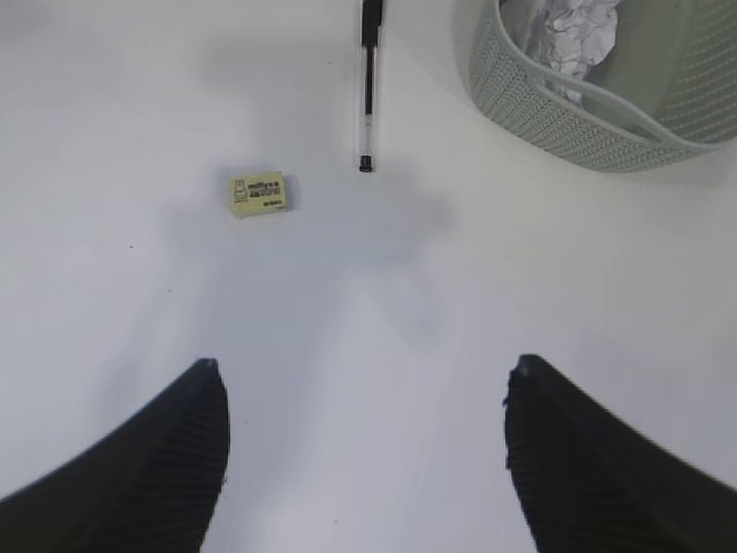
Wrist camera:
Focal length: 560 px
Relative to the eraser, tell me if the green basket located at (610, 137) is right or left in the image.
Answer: Right.
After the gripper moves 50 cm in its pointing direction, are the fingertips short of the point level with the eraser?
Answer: No.
